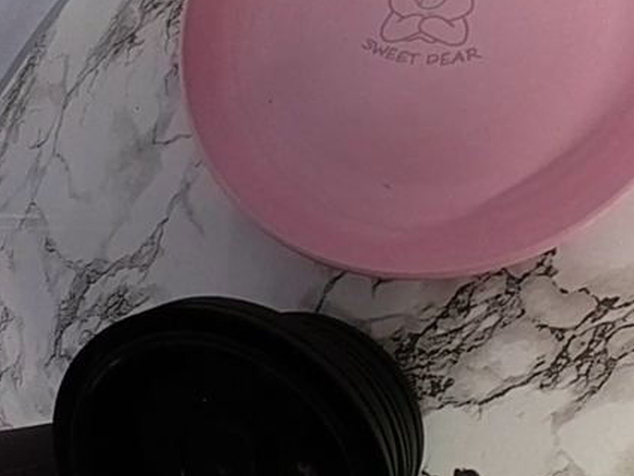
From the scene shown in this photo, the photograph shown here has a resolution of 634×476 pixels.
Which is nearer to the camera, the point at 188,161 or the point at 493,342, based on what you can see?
the point at 493,342

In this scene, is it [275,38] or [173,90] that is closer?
[275,38]

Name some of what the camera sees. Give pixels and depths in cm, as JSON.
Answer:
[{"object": "pink plate", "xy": [446, 58], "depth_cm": 16.4}]

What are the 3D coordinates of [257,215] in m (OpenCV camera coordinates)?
(-0.021, -0.008, 0.176)

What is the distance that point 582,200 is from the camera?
0.128 m

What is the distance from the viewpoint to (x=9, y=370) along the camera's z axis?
0.334 meters

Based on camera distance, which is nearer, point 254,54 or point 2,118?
point 254,54

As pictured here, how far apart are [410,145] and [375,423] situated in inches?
3.96

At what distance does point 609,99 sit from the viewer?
0.448 ft

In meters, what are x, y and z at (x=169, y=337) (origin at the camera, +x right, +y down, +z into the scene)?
(-0.034, 0.023, 0.111)

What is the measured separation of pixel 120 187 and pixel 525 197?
20.3 cm

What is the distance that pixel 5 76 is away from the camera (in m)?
0.347

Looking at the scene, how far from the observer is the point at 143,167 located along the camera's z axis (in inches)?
9.72

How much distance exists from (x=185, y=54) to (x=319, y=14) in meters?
0.057

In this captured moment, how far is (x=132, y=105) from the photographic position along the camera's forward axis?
0.833 feet

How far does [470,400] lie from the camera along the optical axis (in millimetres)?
165

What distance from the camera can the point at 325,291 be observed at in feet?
0.636

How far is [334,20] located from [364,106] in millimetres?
39
